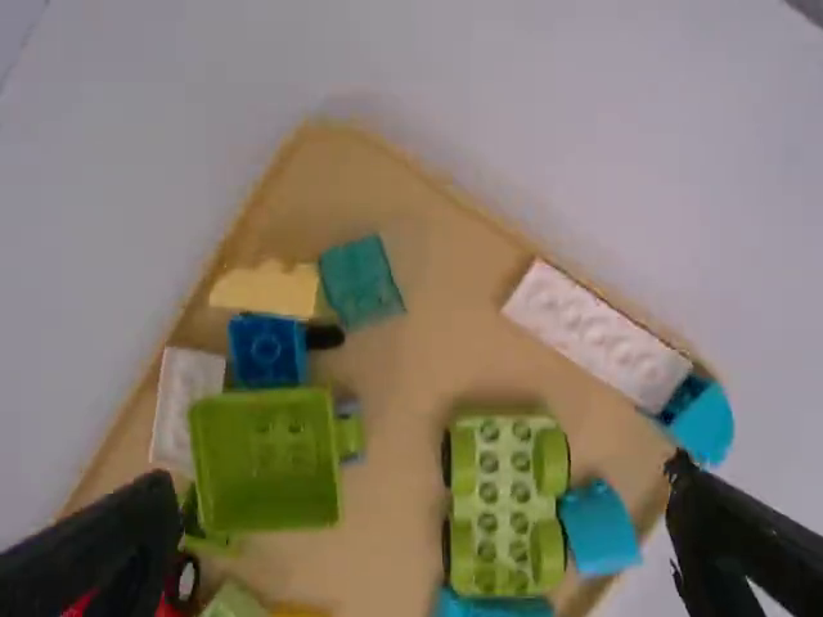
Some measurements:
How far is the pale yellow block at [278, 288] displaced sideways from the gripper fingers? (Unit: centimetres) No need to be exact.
7 cm to the left.

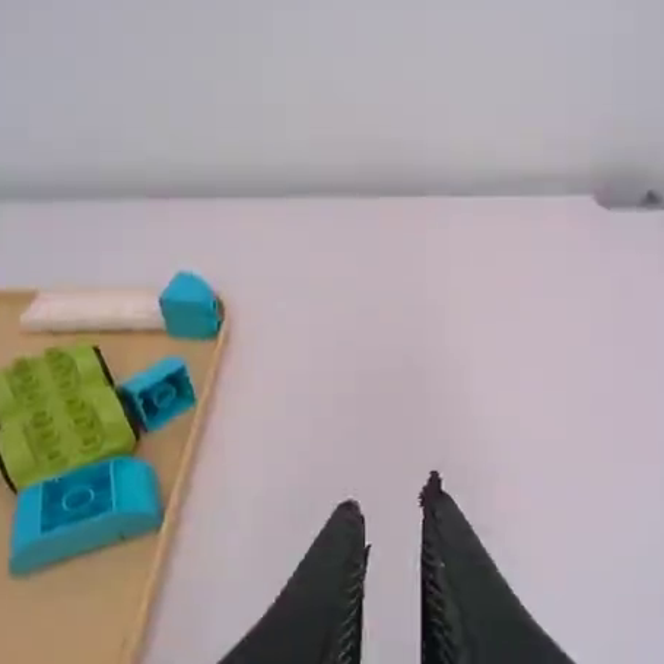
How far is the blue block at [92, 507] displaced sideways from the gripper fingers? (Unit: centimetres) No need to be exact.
13 cm to the left.

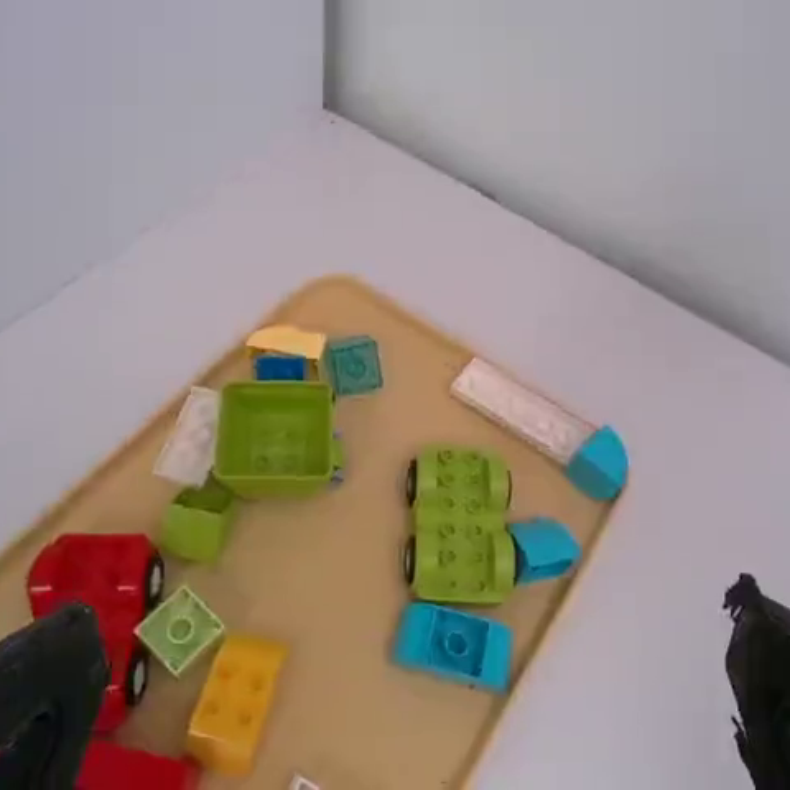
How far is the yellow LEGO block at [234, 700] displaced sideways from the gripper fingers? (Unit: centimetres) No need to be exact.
9 cm to the left.

